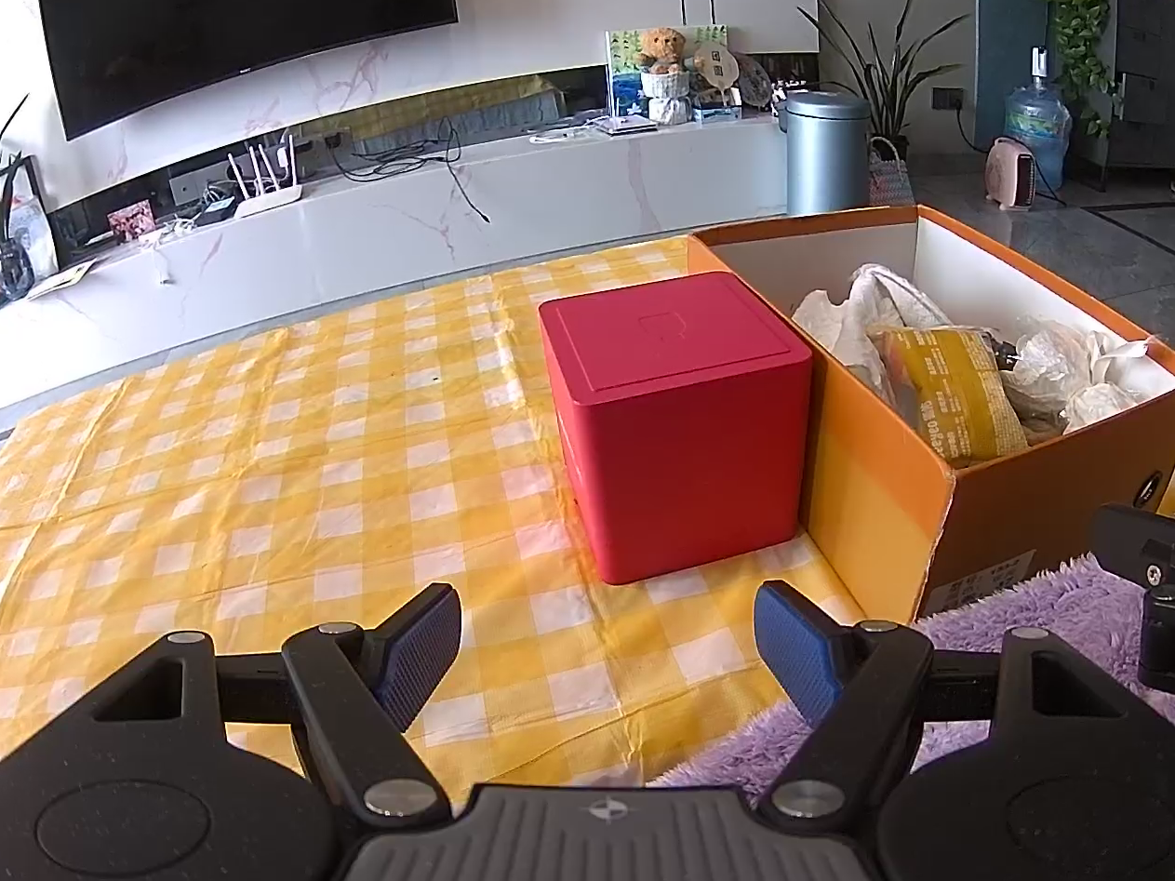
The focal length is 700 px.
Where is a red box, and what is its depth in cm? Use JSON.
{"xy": [678, 382], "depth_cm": 31.0}
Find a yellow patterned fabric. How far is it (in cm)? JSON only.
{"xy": [265, 487], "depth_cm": 46.3}
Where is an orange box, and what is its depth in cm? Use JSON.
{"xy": [916, 533], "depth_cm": 27.4}
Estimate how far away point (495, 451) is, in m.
0.475
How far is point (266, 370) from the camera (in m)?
0.615
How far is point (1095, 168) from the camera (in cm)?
223.4
